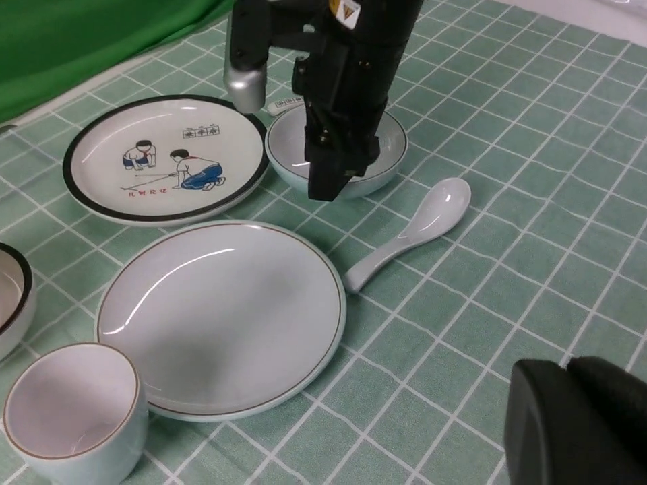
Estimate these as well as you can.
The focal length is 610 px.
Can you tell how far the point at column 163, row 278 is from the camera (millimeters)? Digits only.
479

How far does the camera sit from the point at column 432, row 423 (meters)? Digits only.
0.405

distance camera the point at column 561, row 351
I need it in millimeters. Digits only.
445

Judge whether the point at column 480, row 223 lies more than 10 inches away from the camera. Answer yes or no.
yes

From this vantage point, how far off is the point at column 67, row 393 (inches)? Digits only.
14.6

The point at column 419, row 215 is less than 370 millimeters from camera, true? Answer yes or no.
no

